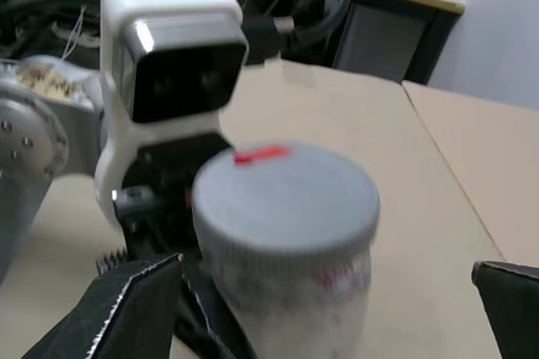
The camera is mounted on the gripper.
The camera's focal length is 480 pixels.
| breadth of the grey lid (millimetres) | 55 |
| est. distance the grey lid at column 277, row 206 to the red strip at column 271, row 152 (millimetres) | 26 |
